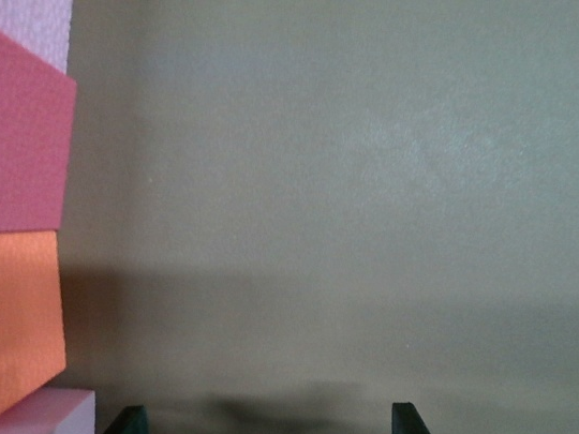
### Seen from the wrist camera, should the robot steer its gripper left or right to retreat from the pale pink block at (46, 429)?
right

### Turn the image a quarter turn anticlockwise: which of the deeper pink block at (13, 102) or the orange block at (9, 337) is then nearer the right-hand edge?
the orange block

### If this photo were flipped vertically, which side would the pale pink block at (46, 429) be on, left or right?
left

